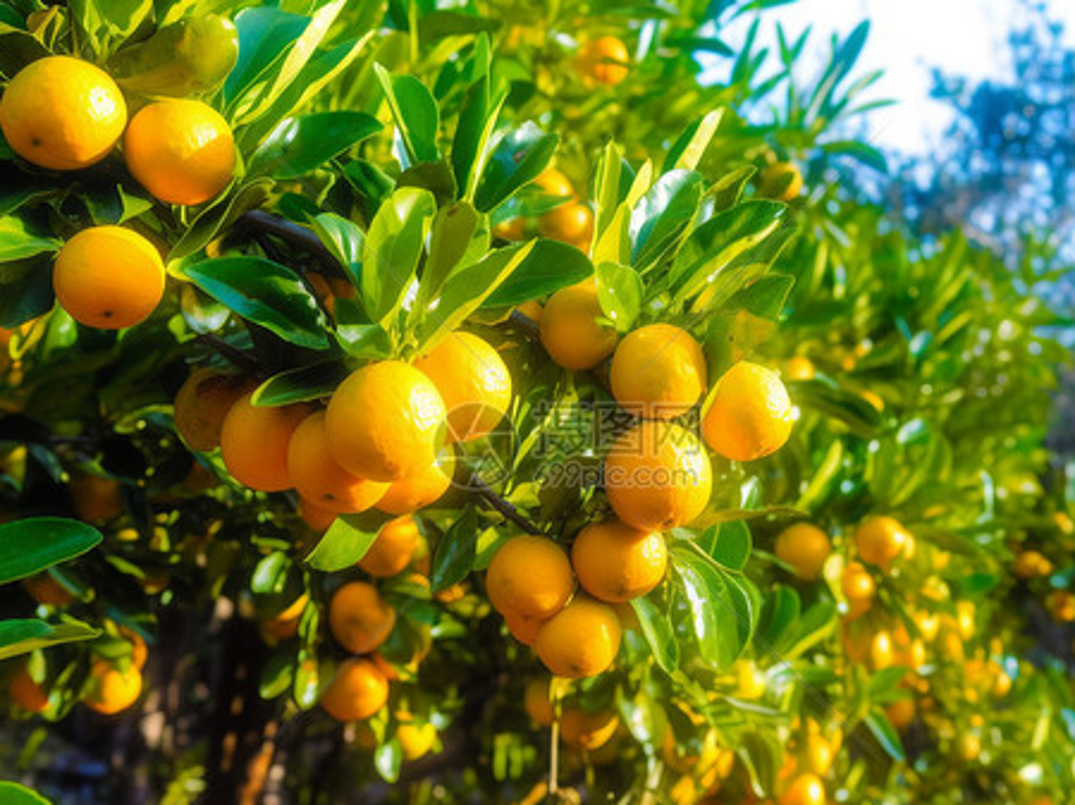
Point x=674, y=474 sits 51 centimetres from the camera.
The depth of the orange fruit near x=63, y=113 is 50 centimetres.
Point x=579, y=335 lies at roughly 55 centimetres from the camera.
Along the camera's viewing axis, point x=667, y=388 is 52 centimetres out.
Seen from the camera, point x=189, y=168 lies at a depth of 51 centimetres.
